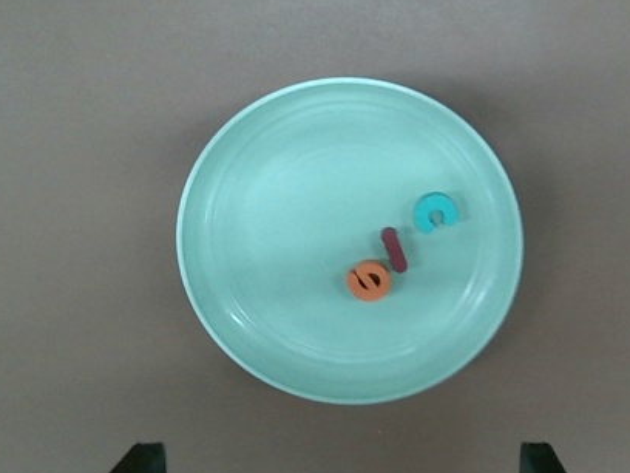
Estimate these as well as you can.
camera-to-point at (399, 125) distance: 33.2 cm
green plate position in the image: (255, 184)
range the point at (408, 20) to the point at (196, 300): 19.8 cm
